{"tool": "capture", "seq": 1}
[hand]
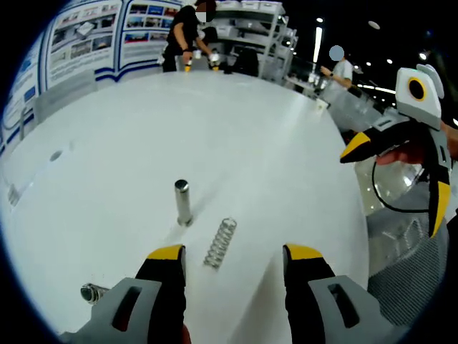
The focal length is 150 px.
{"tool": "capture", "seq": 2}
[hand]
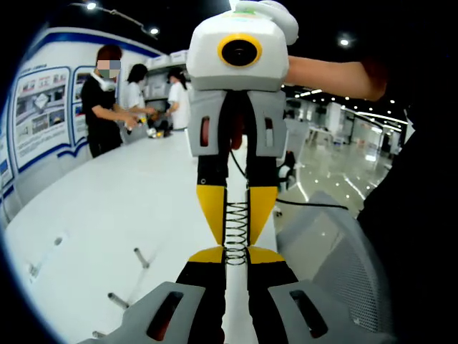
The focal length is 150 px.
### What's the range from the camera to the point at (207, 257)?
about 86 millimeters

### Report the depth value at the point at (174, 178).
about 602 millimeters

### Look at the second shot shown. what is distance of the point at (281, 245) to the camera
about 333 millimeters

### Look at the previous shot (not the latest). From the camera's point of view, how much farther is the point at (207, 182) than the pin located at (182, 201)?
about 78 millimeters

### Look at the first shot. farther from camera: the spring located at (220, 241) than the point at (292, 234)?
no

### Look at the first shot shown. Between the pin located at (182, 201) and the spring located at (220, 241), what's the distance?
about 57 millimeters

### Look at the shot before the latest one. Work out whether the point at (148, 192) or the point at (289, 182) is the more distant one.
the point at (289, 182)

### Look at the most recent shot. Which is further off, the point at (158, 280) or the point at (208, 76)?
the point at (158, 280)

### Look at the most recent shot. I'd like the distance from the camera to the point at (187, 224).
about 375 millimeters

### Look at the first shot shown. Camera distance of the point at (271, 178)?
about 229 millimeters

